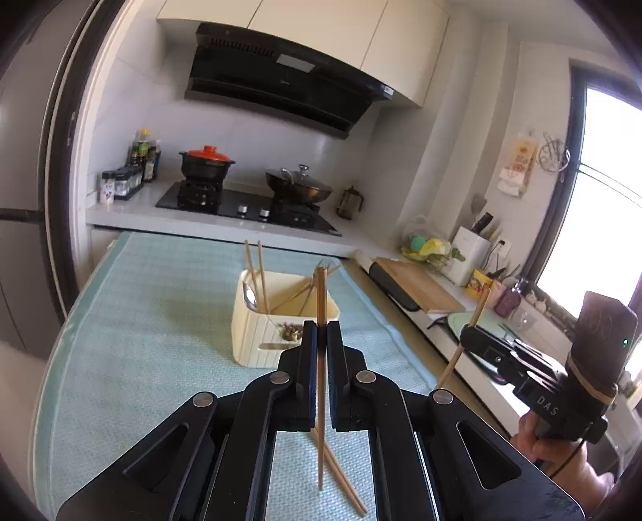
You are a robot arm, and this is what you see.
the spot at pixel (344, 164) z-depth: 137.7 centimetres
the spot at pixel (124, 187) → the spot at pixel (197, 232) length: 35.8 centimetres
more remote of the spot at pixel (197, 232) and the spot at pixel (423, 264): the spot at pixel (423, 264)
closer to viewer the spot at pixel (121, 303) vs the spot at pixel (507, 330): the spot at pixel (121, 303)
the spot at pixel (300, 400)/the spot at pixel (124, 187) closer to camera: the spot at pixel (300, 400)
Euclidean the spot at pixel (423, 264)–the spot at pixel (344, 164): 74.5 centimetres
